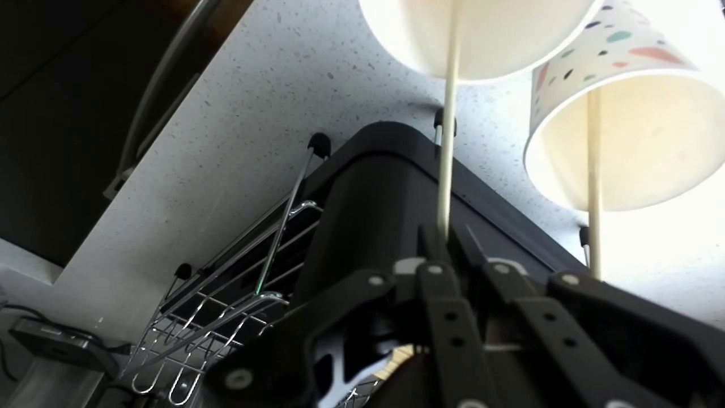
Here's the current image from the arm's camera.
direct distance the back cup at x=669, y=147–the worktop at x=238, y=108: 30.6cm
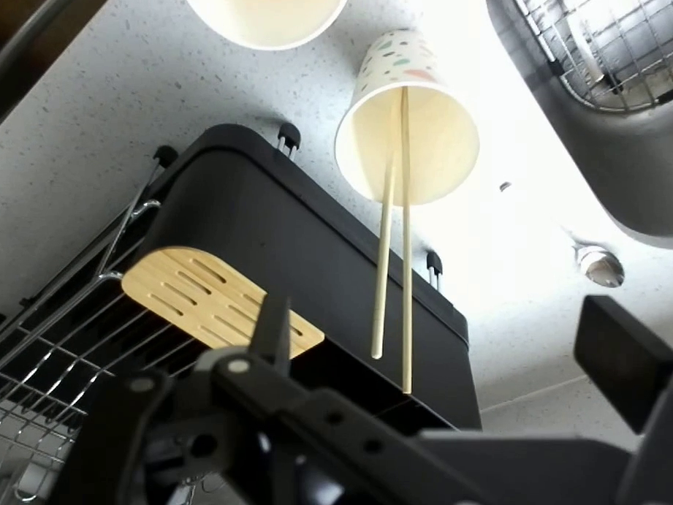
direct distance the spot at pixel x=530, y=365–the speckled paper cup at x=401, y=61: 46.5cm
